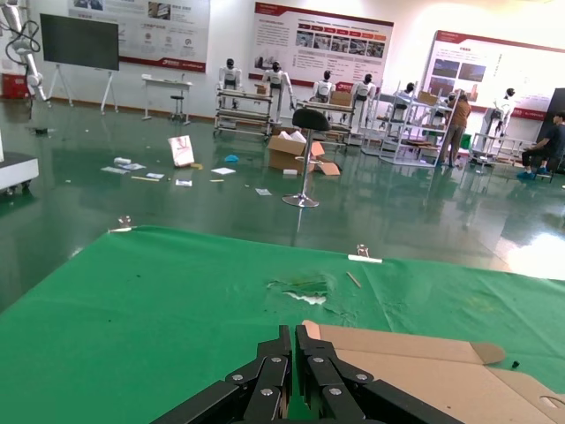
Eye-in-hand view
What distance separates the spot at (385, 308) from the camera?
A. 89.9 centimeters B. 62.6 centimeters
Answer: B
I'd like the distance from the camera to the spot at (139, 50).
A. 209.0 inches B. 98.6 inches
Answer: A
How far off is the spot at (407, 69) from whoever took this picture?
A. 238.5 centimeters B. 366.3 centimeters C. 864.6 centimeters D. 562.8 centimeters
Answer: D
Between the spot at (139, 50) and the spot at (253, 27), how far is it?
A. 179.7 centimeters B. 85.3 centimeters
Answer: A
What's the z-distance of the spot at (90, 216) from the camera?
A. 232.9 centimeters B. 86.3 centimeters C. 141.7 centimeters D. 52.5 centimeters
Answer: A
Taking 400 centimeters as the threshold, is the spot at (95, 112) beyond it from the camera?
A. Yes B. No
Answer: A
